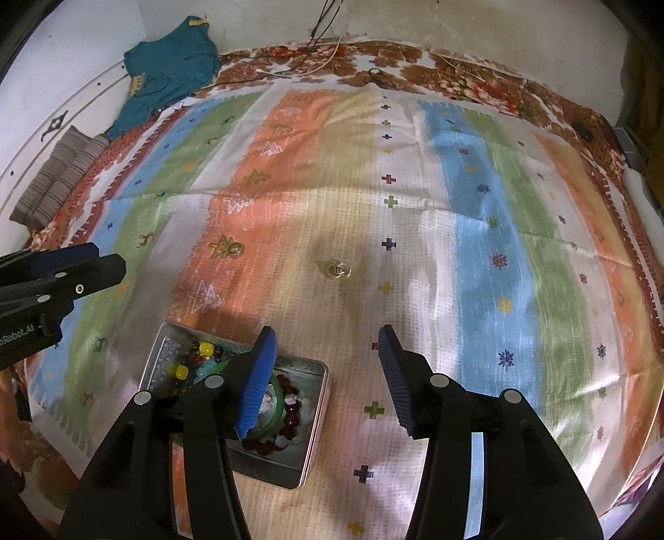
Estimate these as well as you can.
As far as I can tell, the spot at [506, 89] is 503 mm from the camera.
As far as I can tell, the spot at [367, 113] is 425 mm from the camera.
As far as I can tell, the spot at [355, 386] is 205 mm from the camera.
